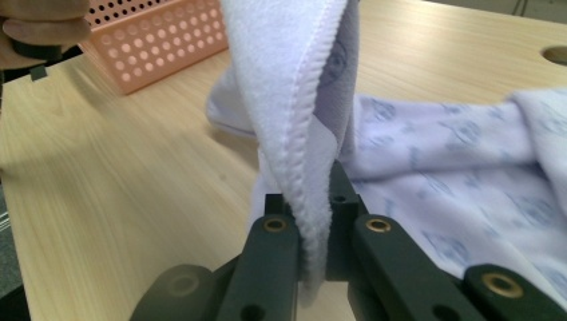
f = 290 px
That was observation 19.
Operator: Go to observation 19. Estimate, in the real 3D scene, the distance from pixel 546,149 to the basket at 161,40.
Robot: Estimated: 390mm.
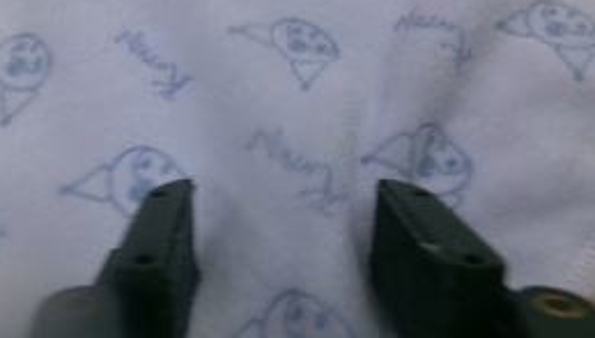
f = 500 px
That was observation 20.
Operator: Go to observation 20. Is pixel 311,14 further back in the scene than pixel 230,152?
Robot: Yes.
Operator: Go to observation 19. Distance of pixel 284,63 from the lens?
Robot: Looks like 75mm.
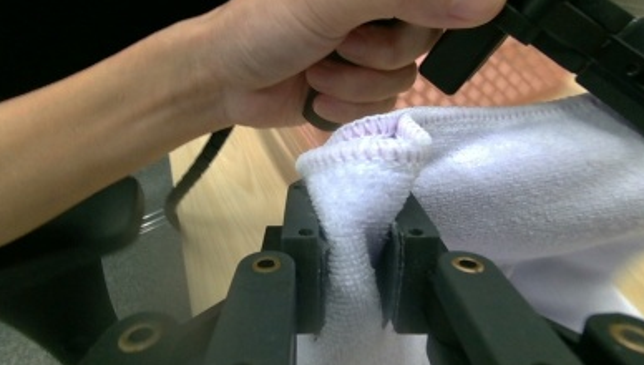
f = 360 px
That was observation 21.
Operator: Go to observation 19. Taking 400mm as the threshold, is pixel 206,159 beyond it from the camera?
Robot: No.
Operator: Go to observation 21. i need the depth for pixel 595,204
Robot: Roughly 135mm.
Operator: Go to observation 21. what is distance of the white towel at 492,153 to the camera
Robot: Close to 137mm.
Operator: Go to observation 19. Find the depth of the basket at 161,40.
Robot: I'd say 355mm.
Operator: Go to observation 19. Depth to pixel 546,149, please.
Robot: Maybe 193mm.
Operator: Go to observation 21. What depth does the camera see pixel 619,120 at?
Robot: Pixel 619,120 sits about 145mm away.
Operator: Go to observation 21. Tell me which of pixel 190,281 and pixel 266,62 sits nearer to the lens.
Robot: Pixel 266,62 is nearer the lens.
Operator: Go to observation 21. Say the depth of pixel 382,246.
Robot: Its depth is about 88mm.
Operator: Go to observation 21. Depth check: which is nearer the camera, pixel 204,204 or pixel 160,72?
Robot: Pixel 160,72 is nearer.
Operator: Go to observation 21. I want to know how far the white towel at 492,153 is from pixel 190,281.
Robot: Looks like 238mm.
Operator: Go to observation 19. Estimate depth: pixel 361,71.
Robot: Roughly 340mm.
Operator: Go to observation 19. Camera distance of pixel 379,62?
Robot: That's 350mm.
